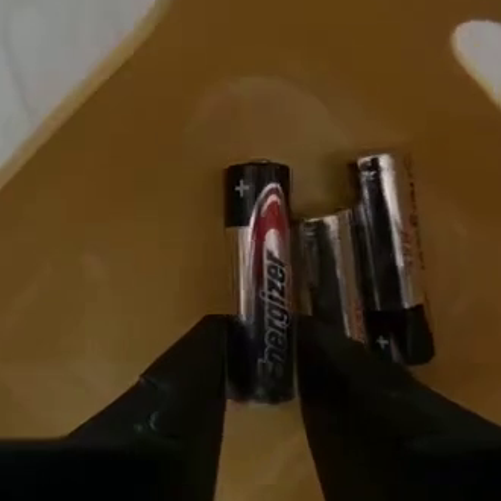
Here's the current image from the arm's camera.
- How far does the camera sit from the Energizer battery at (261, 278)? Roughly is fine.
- About 0.10m from the camera.
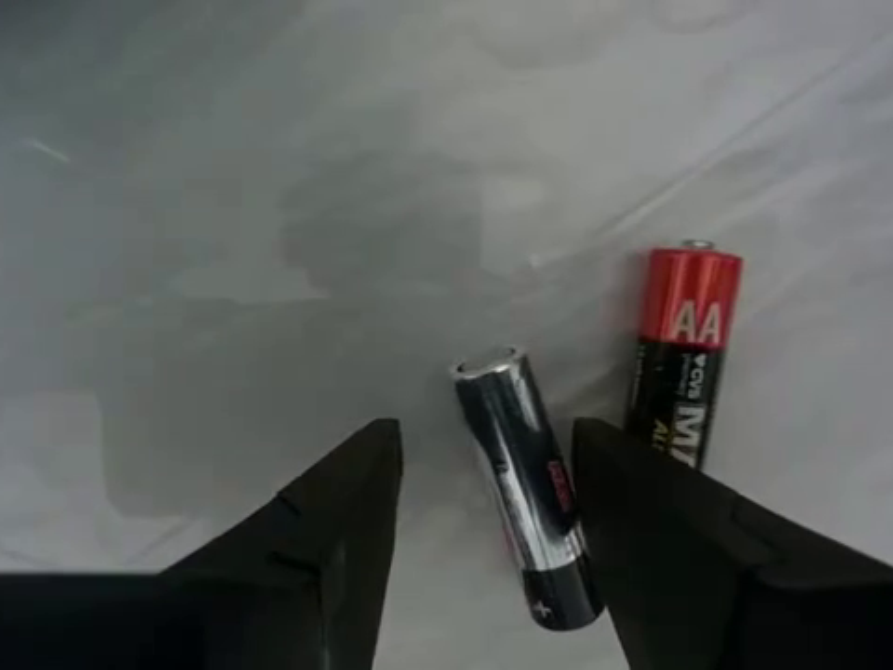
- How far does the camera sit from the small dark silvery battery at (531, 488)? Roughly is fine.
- About 0.10m from the camera.
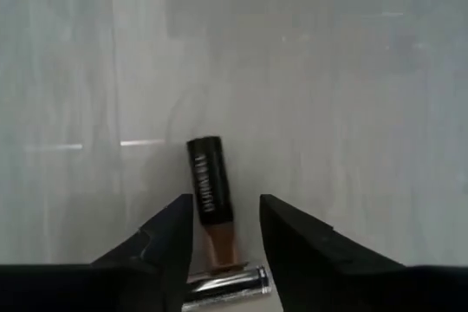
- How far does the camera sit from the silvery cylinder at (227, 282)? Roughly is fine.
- About 0.10m from the camera.
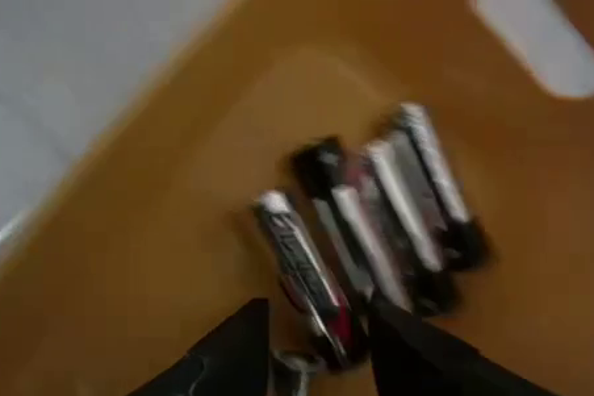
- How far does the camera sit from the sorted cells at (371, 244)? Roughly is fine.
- About 0.11m from the camera.
